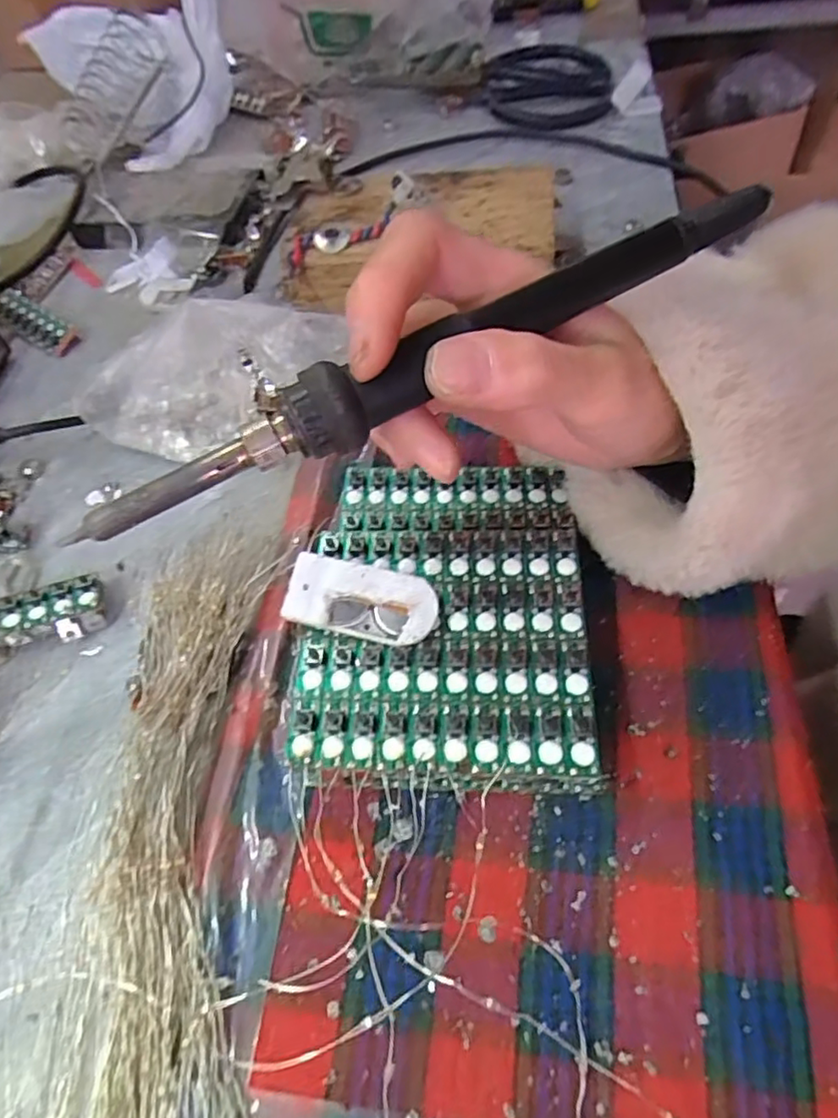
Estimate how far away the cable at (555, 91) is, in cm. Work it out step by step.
Opposite edges: (482, 87), (613, 87)
Real size across the view ≈ 10.0 cm
Size in pixels = 613 − 482 = 131 px
Focal length ≈ 630 px
Distance from the camera = focal length × real size ÷ size in pixels = 630 × 10.0 ÷ 131 = 48.1 cm
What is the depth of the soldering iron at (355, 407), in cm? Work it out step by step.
Opposite edges: (72, 540), (770, 195)
Real size across the view ≈ 20.4 cm
Size in pixels = √((770 − 72)² + (540 − 195)²) = 779 px
Distance from the camera = focal length × real size ÷ size in pixels = 630 × 20.4 ÷ 779 = 16.5 cm
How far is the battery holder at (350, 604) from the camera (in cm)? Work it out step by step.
Opposite edges: (287, 586), (438, 620)
Real size across the view ≈ 5.2 cm
Size in pixels = √((438 − 287)² + (620 − 586)²) = 155 px
Distance from the camera = focal length × real size ÷ size in pixels = 630 × 5.2 ÷ 155 = 21.1 cm
